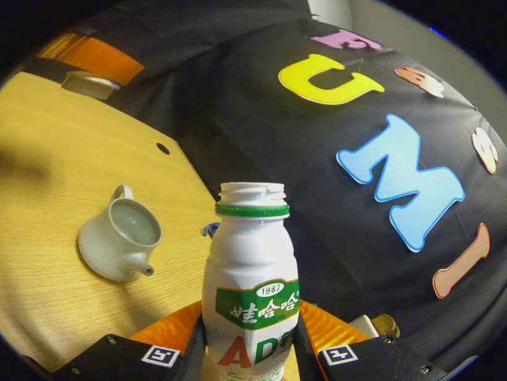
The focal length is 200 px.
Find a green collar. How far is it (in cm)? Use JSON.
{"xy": [252, 211], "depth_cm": 8.3}
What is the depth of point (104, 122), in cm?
40.1
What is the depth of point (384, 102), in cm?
40.5
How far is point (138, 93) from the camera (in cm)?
50.8
